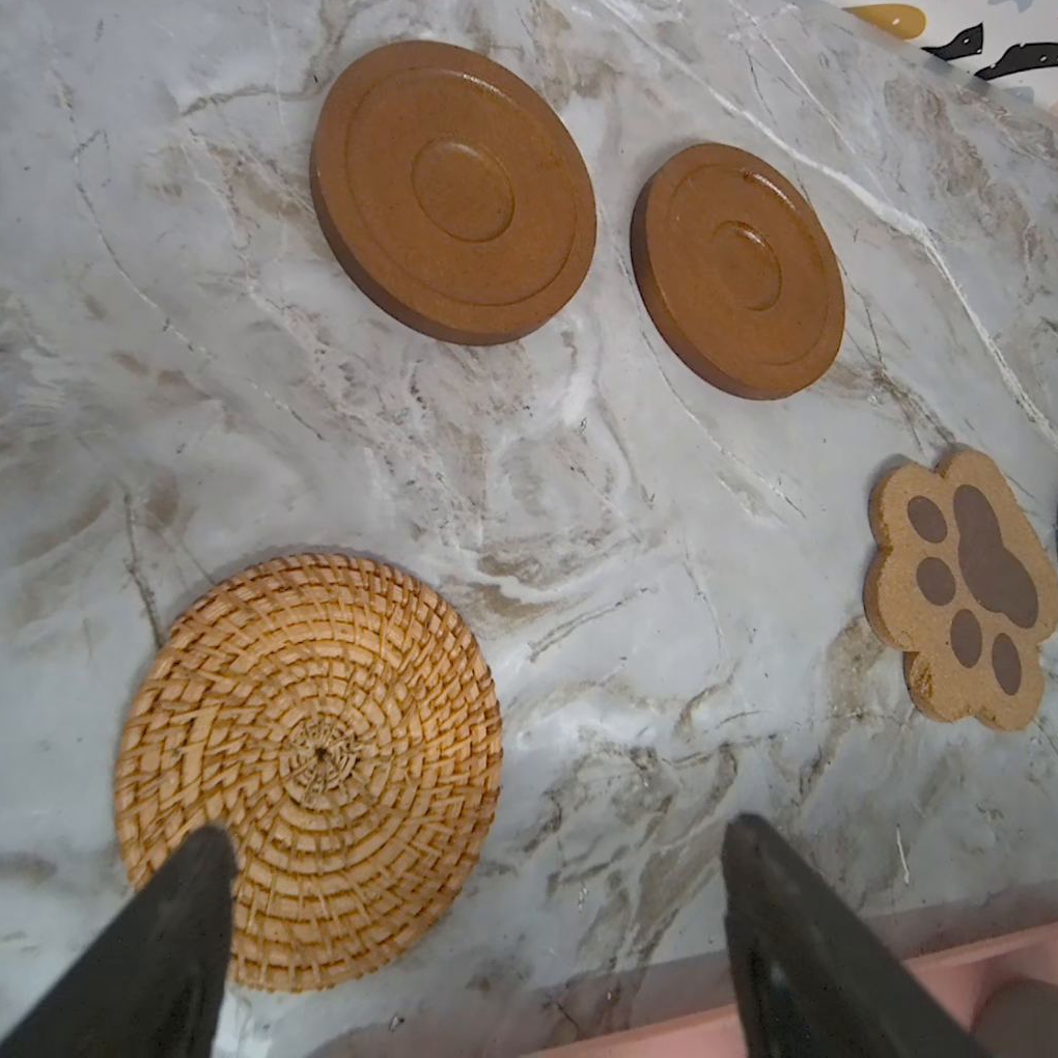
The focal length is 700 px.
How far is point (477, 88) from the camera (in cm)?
26.4
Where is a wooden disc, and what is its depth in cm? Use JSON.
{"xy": [456, 213], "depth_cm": 25.2}
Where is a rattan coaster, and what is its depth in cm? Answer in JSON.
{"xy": [311, 731], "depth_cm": 19.4}
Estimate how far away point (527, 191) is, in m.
0.26
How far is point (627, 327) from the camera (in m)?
0.28
